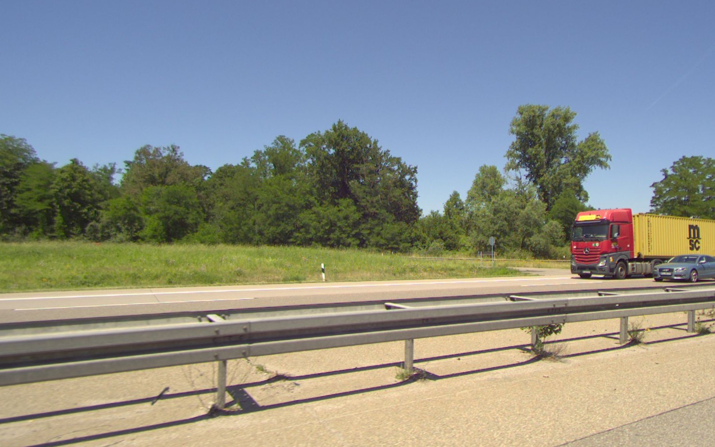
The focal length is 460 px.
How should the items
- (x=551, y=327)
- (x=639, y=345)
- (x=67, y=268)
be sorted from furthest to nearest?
(x=67, y=268) → (x=639, y=345) → (x=551, y=327)

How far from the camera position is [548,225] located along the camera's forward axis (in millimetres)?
67922

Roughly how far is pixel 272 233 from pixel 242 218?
5628 mm

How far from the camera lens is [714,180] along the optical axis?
2832 inches

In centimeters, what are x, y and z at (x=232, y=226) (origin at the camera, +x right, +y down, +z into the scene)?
(-2066, 46, 7752)

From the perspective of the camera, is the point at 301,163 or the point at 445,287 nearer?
the point at 445,287

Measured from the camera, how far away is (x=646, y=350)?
601 cm

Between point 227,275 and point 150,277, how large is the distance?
3.80m

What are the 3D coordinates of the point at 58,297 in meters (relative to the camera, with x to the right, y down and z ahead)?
(-8.82, 2.11, 13.98)

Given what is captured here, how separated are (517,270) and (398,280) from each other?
13.1m

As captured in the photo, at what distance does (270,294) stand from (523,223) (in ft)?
206

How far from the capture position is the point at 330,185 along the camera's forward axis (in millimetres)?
78663

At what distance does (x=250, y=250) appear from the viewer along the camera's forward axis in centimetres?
3460

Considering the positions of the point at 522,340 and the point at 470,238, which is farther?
the point at 470,238

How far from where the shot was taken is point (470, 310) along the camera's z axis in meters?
4.96

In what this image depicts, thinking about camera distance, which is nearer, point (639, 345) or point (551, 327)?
point (551, 327)

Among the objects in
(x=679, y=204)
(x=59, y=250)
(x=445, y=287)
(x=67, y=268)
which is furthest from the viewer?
(x=679, y=204)

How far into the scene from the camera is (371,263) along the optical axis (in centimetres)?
3250

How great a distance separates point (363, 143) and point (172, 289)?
6559 centimetres

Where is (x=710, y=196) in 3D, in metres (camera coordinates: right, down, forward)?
(58.00, -4.18, 72.50)

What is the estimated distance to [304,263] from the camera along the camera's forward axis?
100 feet

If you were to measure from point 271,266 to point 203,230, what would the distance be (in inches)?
2090

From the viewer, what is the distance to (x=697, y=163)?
7385 centimetres
